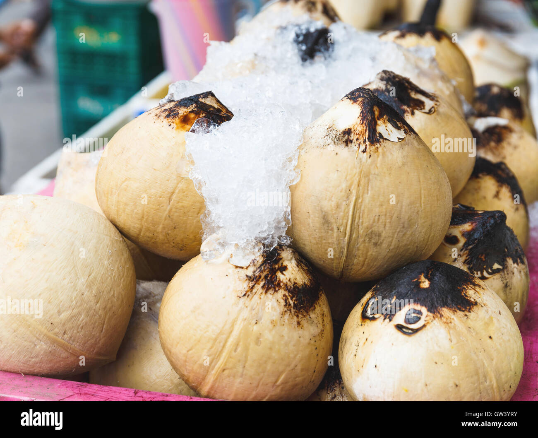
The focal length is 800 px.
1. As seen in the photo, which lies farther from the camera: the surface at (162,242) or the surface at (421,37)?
the surface at (421,37)
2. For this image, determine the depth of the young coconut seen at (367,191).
513mm
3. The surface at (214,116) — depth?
554mm
